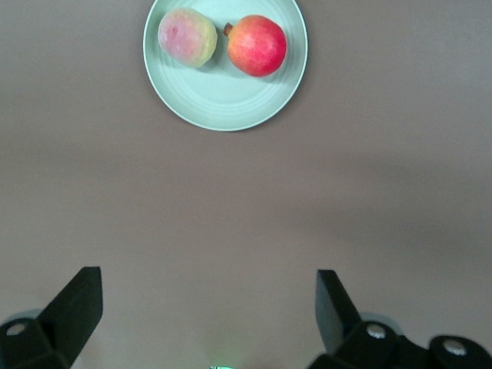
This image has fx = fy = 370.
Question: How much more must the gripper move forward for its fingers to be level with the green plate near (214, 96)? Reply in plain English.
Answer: About 386 millimetres.

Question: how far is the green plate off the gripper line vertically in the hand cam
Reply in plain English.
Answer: About 86 millimetres up.

